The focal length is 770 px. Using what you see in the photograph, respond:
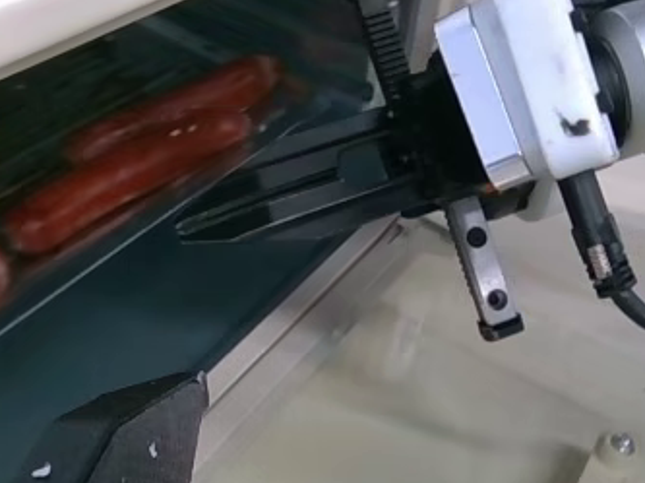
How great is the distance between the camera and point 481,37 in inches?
7.20

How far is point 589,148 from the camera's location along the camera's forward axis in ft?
0.584

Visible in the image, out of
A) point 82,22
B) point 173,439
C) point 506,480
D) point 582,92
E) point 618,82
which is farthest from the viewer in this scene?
point 506,480

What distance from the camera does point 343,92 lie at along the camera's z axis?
1.107ft

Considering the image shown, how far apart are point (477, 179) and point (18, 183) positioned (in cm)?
16.0

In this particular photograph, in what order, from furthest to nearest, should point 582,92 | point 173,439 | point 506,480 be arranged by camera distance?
1. point 506,480
2. point 582,92
3. point 173,439

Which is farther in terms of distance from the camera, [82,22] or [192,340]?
[192,340]

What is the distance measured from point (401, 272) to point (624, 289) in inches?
7.00

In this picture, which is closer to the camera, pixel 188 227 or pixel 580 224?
pixel 580 224

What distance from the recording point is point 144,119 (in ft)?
0.968

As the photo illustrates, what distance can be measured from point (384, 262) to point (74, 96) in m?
0.148

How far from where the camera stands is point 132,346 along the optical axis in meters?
0.305

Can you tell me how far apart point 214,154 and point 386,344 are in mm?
107

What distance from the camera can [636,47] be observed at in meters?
0.221

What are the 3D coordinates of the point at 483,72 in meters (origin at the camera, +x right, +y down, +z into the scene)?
(0.038, -0.040, 0.184)

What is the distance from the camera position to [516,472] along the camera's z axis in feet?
0.927

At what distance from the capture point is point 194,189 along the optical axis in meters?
0.290

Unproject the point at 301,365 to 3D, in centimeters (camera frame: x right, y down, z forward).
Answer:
(-0.8, 5.2, 31.5)

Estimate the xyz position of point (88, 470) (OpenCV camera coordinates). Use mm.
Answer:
(-22, 22, 72)

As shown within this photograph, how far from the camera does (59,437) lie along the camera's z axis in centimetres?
7.8

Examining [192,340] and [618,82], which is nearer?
[618,82]

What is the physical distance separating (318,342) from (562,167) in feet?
0.488

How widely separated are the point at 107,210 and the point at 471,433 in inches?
6.31
